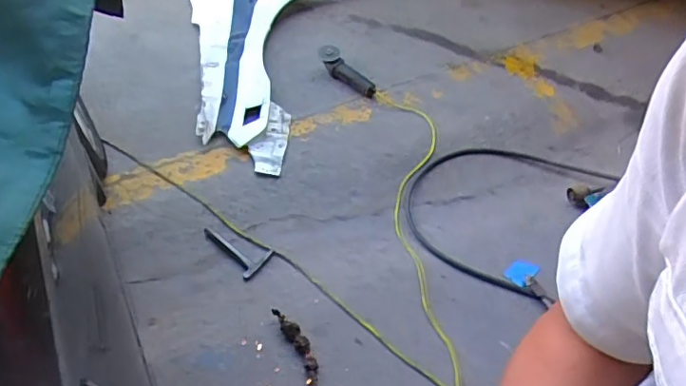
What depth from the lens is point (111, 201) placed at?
1.696 m

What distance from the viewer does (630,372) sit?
37.3 cm

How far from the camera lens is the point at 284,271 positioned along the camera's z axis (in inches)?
63.05

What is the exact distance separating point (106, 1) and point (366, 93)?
124.4cm

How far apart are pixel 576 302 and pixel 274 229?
54.42 inches

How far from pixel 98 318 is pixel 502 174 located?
128.9 cm

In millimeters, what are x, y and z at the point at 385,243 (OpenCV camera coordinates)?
(127, 153, 1658)

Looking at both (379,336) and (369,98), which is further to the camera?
(369,98)

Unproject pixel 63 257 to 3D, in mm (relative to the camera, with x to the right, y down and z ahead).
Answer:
(-691, 158, 1358)

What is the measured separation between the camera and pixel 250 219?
1729 mm

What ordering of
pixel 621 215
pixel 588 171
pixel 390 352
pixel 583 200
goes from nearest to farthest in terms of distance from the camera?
pixel 621 215 < pixel 390 352 < pixel 583 200 < pixel 588 171

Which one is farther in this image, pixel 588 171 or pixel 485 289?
pixel 588 171

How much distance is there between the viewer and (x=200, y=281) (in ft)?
5.277

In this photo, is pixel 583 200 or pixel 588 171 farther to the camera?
pixel 588 171

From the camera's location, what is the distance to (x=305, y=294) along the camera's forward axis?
1.534m

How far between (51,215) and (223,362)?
0.561 m

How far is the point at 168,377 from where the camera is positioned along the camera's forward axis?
4.492 ft

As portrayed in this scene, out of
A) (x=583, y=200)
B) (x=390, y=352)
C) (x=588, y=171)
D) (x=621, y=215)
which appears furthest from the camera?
(x=588, y=171)

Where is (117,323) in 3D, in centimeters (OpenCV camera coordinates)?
(-58.0, 33.6, 141.2)

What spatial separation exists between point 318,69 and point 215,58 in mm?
386

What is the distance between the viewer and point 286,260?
64.44 inches

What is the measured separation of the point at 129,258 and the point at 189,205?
242 mm

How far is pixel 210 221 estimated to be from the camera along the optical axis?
1.702 meters
